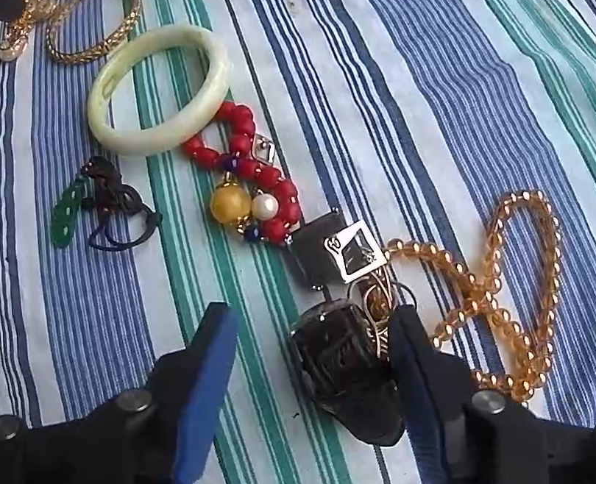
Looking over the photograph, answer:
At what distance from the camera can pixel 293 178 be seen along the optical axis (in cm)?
19.6

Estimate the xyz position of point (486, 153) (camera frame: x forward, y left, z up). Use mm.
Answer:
(192, -87, 39)

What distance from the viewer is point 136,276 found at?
0.191m

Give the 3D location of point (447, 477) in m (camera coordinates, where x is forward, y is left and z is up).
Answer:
(0.067, -0.025, -0.041)

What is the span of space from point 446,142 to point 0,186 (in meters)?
0.234

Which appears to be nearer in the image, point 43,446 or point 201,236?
point 43,446

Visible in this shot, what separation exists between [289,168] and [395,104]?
0.191 ft

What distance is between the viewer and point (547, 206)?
0.587 ft

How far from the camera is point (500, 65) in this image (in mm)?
201

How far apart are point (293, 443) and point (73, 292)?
4.64 inches

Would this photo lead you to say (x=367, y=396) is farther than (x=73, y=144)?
No

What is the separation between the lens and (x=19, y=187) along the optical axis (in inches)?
8.20

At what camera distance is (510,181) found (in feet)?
0.610

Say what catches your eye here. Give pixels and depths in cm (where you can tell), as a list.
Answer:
- red bead bracelet [258, 171]
- jade bangle [159, 90]
- dark carved pendant [346, 370]: 11.2 cm
- amber bead string [508, 296]
- silver square charm [339, 252]: 17.6 cm
- striped cloth [575, 54]: 19.9 cm

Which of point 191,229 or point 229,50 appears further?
point 229,50

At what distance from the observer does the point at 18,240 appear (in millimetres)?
200

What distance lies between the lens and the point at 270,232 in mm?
185

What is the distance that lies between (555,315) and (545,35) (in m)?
0.154
